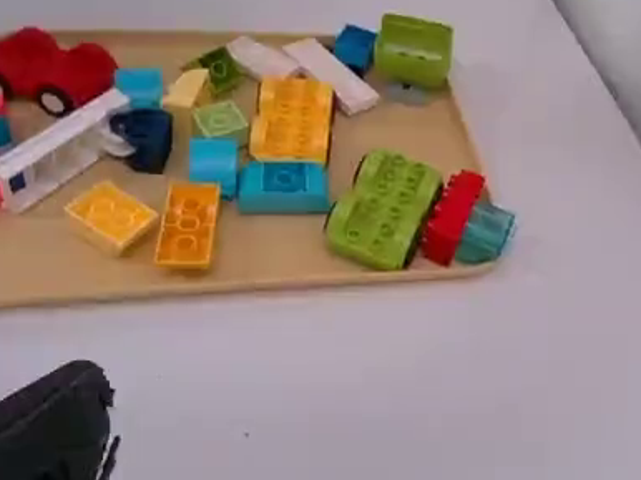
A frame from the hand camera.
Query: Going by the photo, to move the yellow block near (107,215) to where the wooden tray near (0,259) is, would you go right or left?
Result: Left
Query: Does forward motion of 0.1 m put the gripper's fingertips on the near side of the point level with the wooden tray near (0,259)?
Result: Yes
